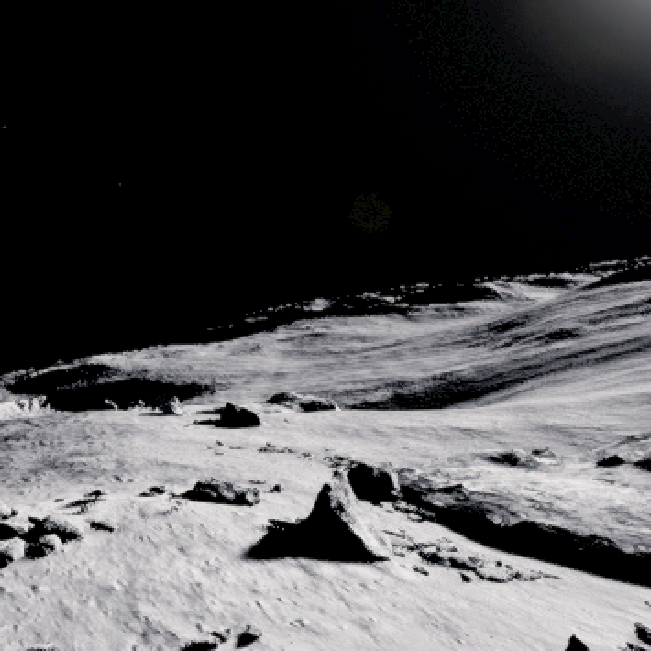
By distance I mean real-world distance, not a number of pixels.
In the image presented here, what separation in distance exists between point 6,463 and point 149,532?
109 ft

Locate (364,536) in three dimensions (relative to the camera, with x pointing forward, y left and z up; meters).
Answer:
(23.49, -1.39, -8.38)

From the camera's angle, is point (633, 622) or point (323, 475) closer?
point (633, 622)

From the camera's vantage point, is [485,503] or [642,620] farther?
[485,503]

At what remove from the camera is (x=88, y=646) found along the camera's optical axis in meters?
14.1

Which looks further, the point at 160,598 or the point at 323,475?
the point at 323,475

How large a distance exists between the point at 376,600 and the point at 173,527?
8265mm

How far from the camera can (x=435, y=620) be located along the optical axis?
18.3 metres

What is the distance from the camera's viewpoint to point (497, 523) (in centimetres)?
3141

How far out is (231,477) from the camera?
37.2 meters

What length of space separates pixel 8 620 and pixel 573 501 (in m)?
29.1

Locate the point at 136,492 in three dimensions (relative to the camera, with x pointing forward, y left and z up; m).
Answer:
(31.43, 10.37, -9.24)

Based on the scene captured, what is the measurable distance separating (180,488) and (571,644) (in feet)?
68.9

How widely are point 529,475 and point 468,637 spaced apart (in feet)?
90.6

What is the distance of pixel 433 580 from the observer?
72.3ft

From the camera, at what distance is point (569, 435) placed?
63.3 m

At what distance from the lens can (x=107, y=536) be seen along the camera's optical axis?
20.7 meters

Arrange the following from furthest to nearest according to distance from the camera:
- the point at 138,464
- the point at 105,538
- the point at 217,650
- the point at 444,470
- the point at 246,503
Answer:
the point at 444,470 > the point at 138,464 > the point at 246,503 > the point at 105,538 > the point at 217,650

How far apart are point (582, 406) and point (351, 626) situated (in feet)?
238

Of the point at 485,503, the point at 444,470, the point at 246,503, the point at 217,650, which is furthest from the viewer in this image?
the point at 444,470

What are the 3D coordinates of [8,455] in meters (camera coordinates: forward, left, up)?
(52.05, 29.28, -12.28)

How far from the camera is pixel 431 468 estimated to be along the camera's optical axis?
47960 mm

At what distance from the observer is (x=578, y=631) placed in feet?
63.9
